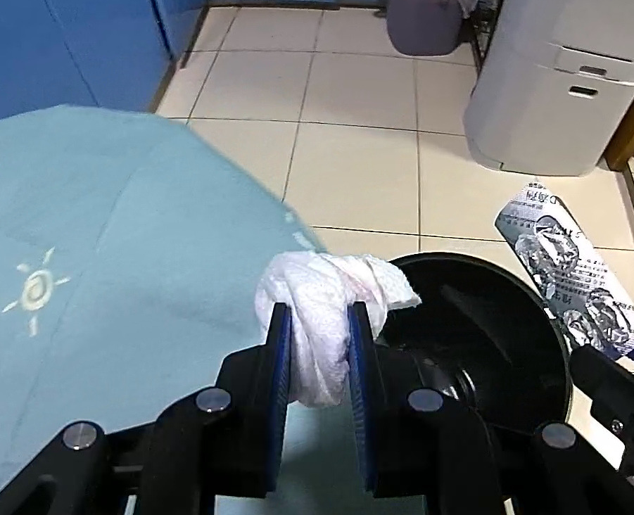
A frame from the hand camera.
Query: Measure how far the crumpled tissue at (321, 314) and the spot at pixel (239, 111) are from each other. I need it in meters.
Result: 1.072 meters
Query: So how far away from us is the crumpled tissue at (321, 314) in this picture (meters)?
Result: 0.112 meters
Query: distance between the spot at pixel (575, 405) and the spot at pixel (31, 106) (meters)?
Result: 1.160 meters
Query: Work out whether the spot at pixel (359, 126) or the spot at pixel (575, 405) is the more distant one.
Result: The spot at pixel (359, 126)
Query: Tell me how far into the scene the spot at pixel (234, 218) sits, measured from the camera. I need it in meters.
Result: 0.222 meters
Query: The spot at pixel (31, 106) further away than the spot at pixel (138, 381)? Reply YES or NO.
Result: YES
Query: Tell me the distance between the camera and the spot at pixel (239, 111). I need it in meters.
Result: 1.086 meters
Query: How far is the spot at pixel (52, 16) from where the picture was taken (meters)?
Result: 0.597 meters
